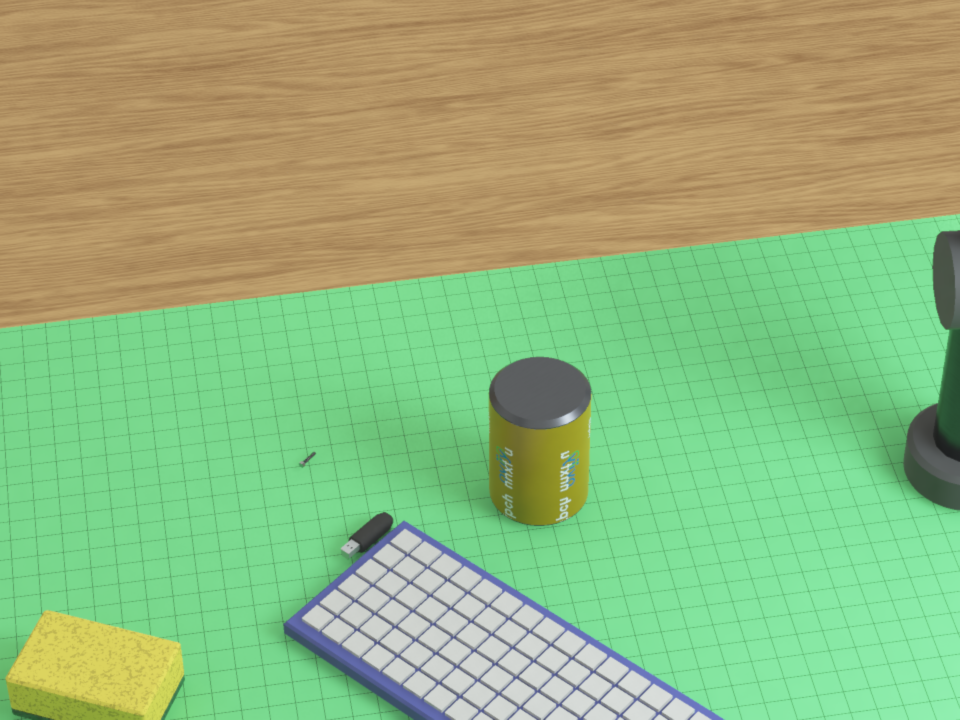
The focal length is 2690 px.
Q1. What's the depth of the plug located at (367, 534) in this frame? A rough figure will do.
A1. About 2.0 meters.

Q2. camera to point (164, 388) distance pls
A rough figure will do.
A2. About 2.1 meters.

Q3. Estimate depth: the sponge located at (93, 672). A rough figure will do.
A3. About 1.8 meters.

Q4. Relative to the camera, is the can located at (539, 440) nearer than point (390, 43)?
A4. Yes.

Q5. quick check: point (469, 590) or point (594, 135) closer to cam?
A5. Point (469, 590).

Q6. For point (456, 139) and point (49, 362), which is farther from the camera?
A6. Point (456, 139).

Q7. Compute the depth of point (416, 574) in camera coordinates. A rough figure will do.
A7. About 1.9 meters.

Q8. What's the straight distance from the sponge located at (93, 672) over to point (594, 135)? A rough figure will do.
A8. About 2.1 meters.

